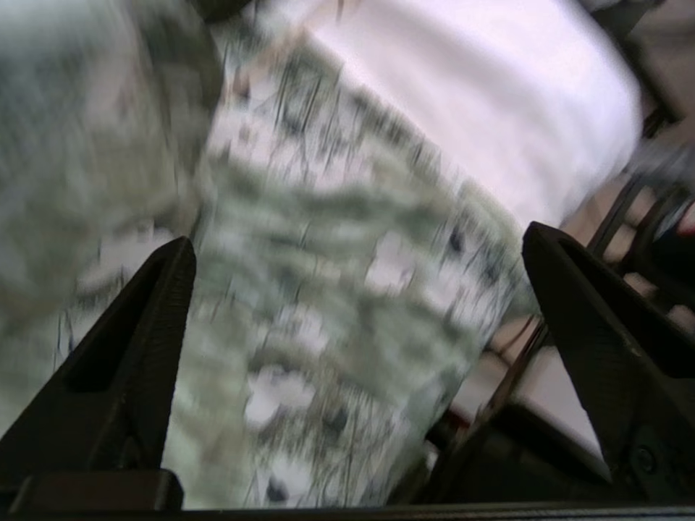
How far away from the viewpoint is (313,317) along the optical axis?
0.35 meters

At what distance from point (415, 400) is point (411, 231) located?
0.433ft

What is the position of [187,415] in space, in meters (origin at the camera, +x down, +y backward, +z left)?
(0.111, -0.327, 0.115)

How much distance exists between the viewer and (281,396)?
13.61 inches

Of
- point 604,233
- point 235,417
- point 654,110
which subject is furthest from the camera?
point 654,110

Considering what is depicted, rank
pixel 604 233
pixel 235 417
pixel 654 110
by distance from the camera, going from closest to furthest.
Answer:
pixel 235 417 < pixel 604 233 < pixel 654 110

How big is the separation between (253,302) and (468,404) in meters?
0.23

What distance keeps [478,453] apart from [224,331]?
0.23 m

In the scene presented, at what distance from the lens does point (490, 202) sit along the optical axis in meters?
0.39

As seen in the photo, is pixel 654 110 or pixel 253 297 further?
pixel 654 110

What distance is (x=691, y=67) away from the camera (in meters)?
1.32

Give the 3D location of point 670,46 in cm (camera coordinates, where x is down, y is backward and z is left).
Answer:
(-57.1, -130.3, -86.1)

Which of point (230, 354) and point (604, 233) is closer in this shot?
point (230, 354)

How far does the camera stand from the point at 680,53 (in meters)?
1.31

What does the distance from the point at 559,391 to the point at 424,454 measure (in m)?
0.12

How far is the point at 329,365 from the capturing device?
352mm

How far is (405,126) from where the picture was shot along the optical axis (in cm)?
38.4

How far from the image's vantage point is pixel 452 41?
40.1 cm

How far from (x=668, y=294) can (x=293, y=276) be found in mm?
329

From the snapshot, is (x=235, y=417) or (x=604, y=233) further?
(x=604, y=233)

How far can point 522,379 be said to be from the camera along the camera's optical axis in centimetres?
40.1

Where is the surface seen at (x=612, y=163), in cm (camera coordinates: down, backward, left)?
(-9.8, -48.8, -26.7)

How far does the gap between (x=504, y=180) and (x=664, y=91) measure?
108.3cm
